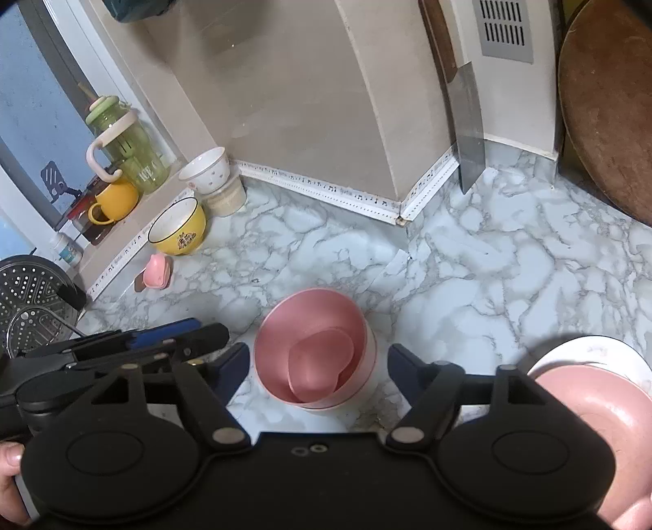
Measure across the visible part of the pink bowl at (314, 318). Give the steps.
Actual span ≈ 11.4 cm
Edges: (315, 288), (315, 411)
Span in pixels = 411 - 288 = 123 px
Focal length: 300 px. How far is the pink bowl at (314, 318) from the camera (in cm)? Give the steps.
Distance from the camera = focal length × actual span / span in pixels = 300 × 11.4 / 123 = 27.8 cm
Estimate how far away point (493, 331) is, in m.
0.29
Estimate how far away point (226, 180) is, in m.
0.57
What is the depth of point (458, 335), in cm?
30.1
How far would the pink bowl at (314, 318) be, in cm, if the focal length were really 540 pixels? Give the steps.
Distance from the camera = focal length × actual span / span in pixels = 540 × 11.4 / 123 = 50.0 cm
